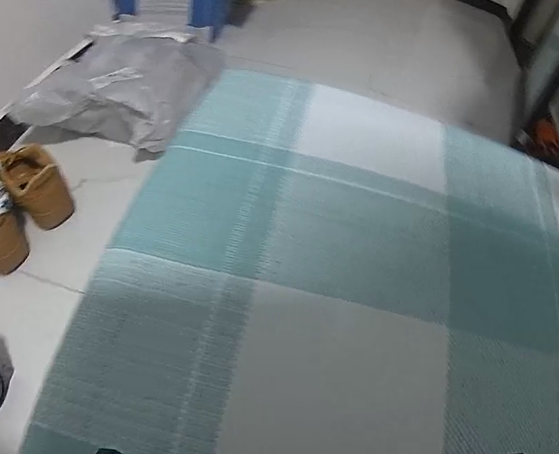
point-to-point distance the surface at (166, 211)–the surface at (367, 10): 1365 mm
measured depth of the surface at (367, 10): 1264 mm
the surface at (239, 136) camera distance: 177 mm
the surface at (9, 181) to the surface at (505, 195) dist: 586 mm
closer to camera (the surface at (505, 195) vs the surface at (375, 295)): The surface at (375, 295)
the surface at (442, 194) camera range: 171 mm
the surface at (166, 211) z distance from camera: 147 mm
the surface at (9, 181) depth value: 515 mm
